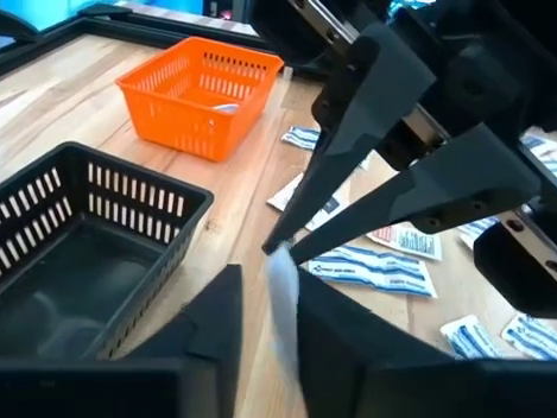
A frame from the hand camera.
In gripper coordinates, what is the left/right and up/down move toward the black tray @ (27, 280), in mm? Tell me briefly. It's 139 mm left and 66 mm down.
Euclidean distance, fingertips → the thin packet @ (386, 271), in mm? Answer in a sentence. The thin packet @ (386, 271) is located 200 mm from the end effector's fingertips.
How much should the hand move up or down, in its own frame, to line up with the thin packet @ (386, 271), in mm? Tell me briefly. It's 76 mm down.
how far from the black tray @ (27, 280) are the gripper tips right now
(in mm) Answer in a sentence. Measured from the fingertips, the black tray is 194 mm away.
